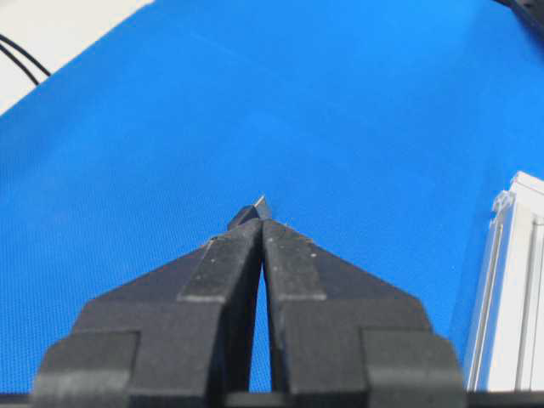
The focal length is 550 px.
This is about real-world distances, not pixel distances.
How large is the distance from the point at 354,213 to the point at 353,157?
1.76 inches

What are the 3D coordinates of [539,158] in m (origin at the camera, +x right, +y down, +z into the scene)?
(0.182, -0.036, 0.371)

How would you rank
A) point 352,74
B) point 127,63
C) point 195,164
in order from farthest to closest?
point 352,74 > point 127,63 > point 195,164

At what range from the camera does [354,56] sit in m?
0.406

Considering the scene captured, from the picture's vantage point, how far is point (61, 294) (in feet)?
0.797

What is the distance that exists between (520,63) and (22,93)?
37.4cm

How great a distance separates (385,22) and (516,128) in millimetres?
135

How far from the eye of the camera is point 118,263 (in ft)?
0.849

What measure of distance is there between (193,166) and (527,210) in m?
0.183

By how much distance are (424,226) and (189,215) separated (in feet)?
0.434

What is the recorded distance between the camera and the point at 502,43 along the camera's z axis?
18.10 inches

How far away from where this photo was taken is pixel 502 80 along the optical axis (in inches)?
16.74

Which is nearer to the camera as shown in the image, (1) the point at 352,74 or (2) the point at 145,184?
(2) the point at 145,184

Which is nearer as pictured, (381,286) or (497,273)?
(381,286)

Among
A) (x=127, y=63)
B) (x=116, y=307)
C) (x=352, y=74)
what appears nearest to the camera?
(x=116, y=307)

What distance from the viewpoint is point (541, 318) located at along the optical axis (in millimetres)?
259

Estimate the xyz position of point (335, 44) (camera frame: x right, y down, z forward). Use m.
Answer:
(0.050, -0.124, 0.411)

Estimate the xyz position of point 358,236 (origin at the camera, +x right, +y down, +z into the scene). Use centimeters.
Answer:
(4.8, 1.4, 29.9)

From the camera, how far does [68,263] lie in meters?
0.253

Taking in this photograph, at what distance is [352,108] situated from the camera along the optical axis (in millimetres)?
368

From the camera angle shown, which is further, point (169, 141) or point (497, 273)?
point (169, 141)

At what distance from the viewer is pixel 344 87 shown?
380 mm

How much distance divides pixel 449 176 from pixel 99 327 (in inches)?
11.96
